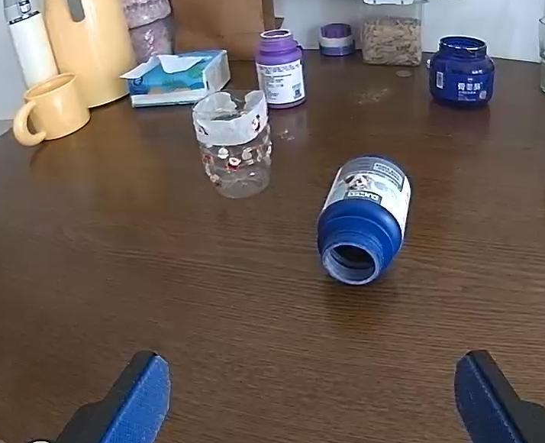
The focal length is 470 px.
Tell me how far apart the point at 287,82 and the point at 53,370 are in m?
0.446

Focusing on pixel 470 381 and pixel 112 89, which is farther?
pixel 112 89

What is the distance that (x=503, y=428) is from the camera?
0.256 ft

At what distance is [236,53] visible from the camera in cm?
82.4

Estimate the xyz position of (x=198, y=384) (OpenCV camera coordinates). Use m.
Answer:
(-0.049, 0.106, 0.292)

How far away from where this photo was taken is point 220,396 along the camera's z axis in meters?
0.282

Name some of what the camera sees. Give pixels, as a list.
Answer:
- clear plastic cup (234, 154)

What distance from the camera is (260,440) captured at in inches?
9.97

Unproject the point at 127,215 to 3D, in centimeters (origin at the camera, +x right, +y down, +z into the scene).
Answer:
(-14.8, -0.7, 46.4)

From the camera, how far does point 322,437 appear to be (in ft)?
0.816

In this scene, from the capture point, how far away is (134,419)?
3.60 inches

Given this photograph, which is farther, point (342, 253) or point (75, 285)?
point (75, 285)

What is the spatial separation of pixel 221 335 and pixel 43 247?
0.238 meters

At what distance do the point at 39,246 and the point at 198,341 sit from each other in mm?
232

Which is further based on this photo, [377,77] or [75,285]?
[377,77]

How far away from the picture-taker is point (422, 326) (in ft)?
0.992

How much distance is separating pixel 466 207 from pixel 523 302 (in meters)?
0.123

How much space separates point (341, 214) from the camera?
0.322 meters
